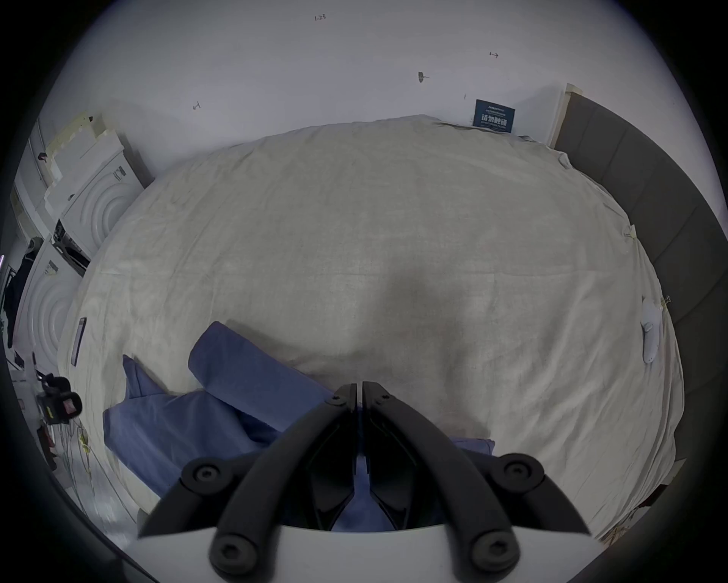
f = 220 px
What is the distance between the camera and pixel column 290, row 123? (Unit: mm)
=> Approx. 685 millimeters.
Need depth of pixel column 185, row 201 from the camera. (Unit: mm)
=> Approx. 435 millimeters.
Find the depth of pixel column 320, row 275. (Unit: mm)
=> Approx. 261 millimeters.
